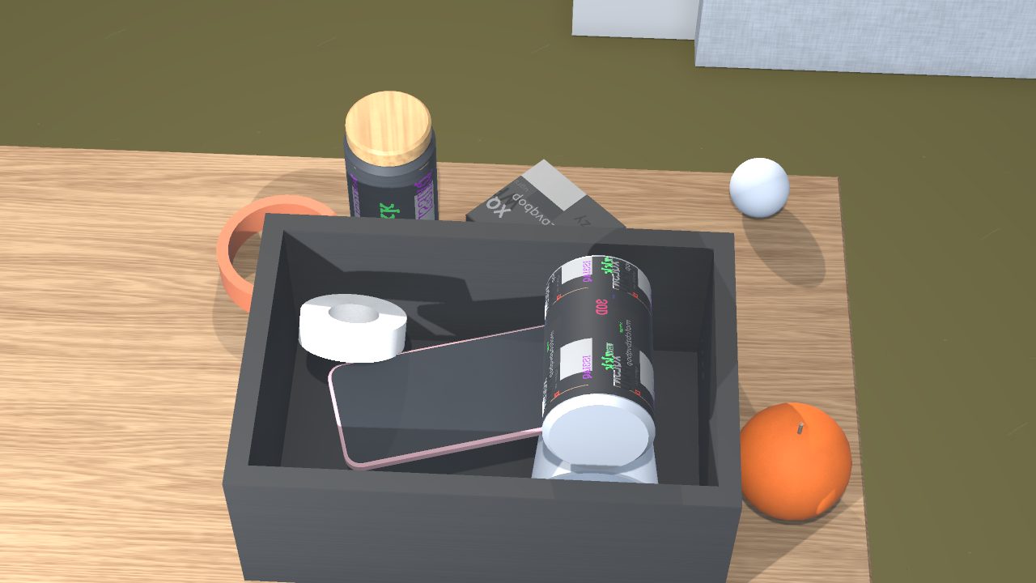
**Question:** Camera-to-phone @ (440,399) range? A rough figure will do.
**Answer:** Maybe 1.1 meters.

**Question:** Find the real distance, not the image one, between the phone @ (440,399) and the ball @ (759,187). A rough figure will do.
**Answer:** Close to 0.3 meters.

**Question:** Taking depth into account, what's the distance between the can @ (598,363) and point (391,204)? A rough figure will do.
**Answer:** Looks like 0.2 meters.

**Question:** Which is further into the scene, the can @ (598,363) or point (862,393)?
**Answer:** That would be point (862,393).

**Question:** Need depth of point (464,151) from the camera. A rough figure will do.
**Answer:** Roughly 2.6 meters from the viewpoint.

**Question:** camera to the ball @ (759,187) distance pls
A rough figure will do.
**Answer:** Estimated at 1.3 meters.

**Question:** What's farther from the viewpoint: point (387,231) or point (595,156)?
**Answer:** Point (595,156), by depth.

